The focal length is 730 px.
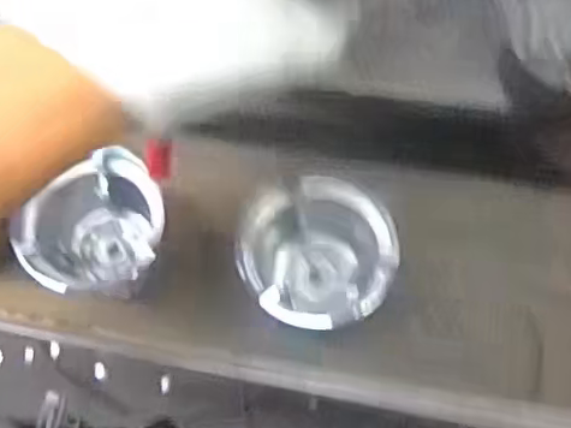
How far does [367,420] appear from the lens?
3.936 ft

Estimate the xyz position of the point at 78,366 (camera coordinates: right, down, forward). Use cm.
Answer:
(-35.8, 26.4, 125.3)

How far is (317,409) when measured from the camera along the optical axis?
4.063ft

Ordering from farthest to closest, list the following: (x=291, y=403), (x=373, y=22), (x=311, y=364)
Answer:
(x=291, y=403)
(x=311, y=364)
(x=373, y=22)

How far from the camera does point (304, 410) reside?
124.4 cm

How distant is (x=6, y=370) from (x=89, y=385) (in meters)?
0.145

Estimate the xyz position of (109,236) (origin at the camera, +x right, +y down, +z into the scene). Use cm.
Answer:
(-12.3, 1.6, 50.6)

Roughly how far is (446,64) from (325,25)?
0.169m

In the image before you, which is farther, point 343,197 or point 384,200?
point 384,200

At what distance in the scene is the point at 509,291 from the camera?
0.498m

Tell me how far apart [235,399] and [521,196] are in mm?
816

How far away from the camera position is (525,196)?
0.504 meters

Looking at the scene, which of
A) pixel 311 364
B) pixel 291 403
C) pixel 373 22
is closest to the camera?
pixel 373 22

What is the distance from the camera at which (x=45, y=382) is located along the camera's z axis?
1.243m

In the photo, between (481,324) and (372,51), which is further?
(481,324)

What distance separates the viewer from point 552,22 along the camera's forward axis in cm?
43.4

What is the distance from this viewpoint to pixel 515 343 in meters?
0.493

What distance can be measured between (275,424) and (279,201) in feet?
2.841

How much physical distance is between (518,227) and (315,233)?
13.8 cm

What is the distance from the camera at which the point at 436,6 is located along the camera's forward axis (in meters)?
0.431

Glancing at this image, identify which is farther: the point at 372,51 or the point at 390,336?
the point at 390,336

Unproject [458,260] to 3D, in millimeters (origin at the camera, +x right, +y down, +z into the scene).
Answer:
(116, 31, 496)

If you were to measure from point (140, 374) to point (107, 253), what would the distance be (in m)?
0.835
